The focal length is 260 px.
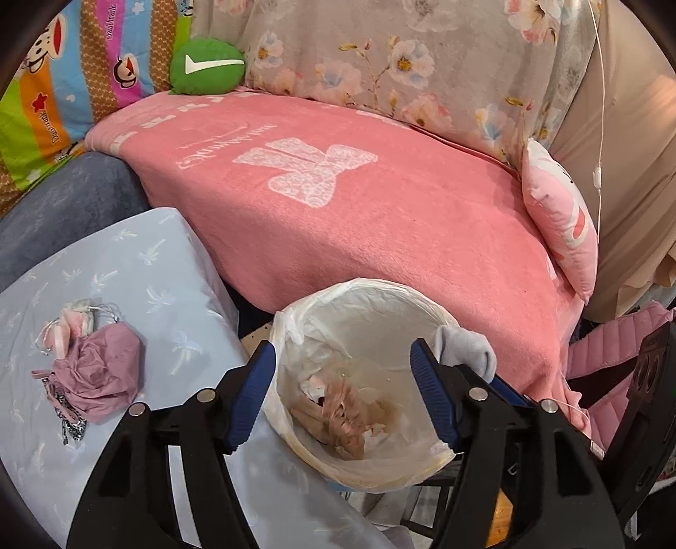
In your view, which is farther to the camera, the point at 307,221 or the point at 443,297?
the point at 307,221

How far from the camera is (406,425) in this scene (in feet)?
1.19

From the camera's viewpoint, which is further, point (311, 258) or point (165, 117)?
point (165, 117)

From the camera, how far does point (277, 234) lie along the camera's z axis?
37.6 cm

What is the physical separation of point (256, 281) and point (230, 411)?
401 millimetres

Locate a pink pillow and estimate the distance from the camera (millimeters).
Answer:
(558, 220), 426 millimeters

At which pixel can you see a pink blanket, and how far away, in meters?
(380, 203), 0.424 meters

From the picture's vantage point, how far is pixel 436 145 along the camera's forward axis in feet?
2.29

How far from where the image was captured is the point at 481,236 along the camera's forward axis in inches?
16.72

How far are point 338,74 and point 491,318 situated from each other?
921 millimetres

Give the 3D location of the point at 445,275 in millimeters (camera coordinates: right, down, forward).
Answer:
(140, 0, 341)

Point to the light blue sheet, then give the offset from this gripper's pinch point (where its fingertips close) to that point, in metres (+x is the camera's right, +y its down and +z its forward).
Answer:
(148, 262), offset (-0.281, -0.054, 0.165)

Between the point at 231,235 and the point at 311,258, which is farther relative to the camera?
the point at 231,235

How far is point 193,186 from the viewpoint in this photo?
0.39m

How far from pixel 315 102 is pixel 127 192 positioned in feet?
2.38

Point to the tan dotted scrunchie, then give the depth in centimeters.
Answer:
(338, 414), 40.6 centimeters

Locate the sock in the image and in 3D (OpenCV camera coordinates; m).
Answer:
(465, 351), at (0.082, 0.051, 0.157)

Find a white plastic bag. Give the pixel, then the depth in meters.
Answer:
[359, 287], 0.332 meters

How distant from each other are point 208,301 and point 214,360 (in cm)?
8.1

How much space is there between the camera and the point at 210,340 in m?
0.25

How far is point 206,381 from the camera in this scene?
0.729ft

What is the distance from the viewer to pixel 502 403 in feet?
0.23

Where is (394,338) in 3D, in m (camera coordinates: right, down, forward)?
(0.079, 0.097, 0.392)
